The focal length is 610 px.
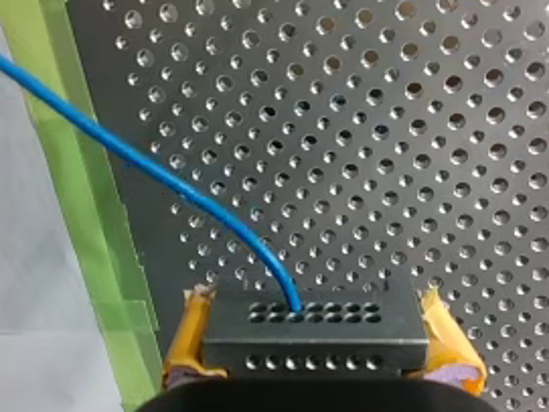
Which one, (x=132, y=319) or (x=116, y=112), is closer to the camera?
(x=116, y=112)

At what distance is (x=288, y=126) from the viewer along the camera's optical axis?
13.60 inches

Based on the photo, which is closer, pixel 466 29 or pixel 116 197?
pixel 466 29

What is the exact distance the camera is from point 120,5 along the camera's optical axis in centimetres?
33.0

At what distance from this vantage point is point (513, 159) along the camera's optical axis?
0.33 metres

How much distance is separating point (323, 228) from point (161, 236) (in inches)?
4.09

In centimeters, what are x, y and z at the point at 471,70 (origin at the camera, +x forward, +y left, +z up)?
(31.2, -10.1, 6.9)

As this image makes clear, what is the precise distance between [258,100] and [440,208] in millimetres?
121

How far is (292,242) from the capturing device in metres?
0.38

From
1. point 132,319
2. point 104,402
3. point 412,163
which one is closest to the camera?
point 412,163

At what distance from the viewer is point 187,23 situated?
32.7 cm

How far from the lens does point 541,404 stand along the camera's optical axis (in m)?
0.40

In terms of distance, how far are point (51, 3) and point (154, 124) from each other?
0.266 ft

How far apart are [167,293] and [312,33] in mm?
195

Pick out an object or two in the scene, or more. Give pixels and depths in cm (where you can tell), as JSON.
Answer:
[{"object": "table", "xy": [479, 122], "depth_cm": 32.2}, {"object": "thin blue cable", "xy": [124, 153]}]

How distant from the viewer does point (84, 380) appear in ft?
1.51

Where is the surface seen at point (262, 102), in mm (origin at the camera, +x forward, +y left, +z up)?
(338, 7, 57)

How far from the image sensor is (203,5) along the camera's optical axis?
323mm
